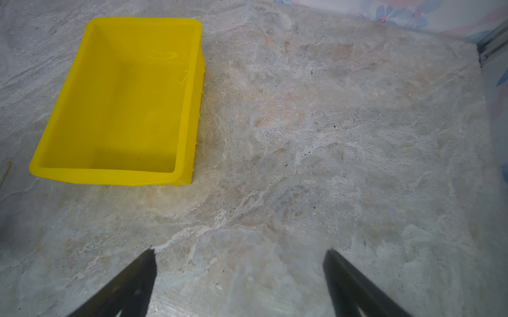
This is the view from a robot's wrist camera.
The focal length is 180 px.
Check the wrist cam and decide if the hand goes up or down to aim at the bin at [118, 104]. up
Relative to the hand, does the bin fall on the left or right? left
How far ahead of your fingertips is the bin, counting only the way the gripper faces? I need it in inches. approx. 10.3 inches
